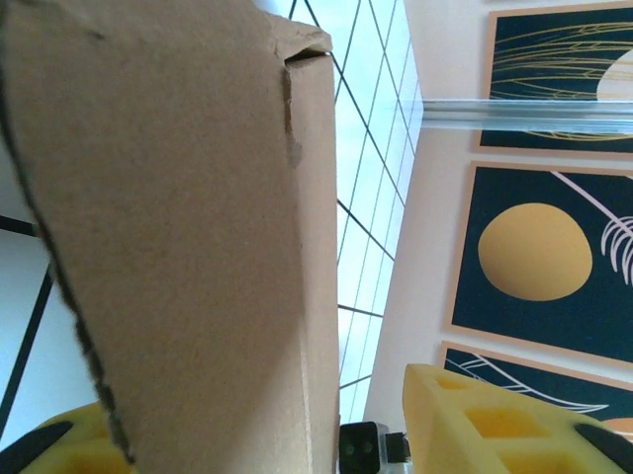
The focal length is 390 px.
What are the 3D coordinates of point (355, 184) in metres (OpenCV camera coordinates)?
(0.045, -0.061, 0.432)

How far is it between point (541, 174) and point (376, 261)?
0.387m

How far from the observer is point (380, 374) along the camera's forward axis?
688 mm

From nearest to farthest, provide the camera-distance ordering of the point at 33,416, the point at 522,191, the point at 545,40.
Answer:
the point at 33,416, the point at 545,40, the point at 522,191

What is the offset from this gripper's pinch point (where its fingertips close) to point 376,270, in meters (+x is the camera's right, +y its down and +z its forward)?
(0.090, 0.011, 0.485)

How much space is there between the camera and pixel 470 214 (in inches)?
29.04

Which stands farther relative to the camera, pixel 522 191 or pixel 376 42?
pixel 522 191

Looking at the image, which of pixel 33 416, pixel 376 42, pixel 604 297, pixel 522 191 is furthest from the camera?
pixel 522 191

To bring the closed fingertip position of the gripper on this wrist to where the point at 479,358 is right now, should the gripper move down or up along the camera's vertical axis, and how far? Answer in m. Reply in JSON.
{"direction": "down", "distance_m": 0.174}

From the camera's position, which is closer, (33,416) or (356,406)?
(33,416)

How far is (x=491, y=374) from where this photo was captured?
26.13 inches

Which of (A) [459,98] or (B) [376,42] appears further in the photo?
(A) [459,98]

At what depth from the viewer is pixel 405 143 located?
2.066 feet

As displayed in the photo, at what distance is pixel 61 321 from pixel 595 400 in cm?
74.4

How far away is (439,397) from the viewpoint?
0.239ft

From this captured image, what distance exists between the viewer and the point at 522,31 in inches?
22.02

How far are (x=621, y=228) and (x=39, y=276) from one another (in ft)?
2.637

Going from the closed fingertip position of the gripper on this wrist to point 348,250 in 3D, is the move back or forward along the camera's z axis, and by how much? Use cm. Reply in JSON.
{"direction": "forward", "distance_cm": 35.0}

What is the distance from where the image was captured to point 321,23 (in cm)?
30.0

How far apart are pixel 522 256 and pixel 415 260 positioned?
18.6 cm

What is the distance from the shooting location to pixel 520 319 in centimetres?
67.0

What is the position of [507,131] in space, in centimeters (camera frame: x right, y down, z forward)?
(37.3, -20.8, 75.0)

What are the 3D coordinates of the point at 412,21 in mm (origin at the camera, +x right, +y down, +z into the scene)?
(146, -324, 577)

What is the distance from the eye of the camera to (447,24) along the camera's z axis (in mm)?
574

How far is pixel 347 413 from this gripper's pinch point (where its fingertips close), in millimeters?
505

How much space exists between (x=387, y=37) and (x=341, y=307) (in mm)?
322

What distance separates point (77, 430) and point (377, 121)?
0.459 metres
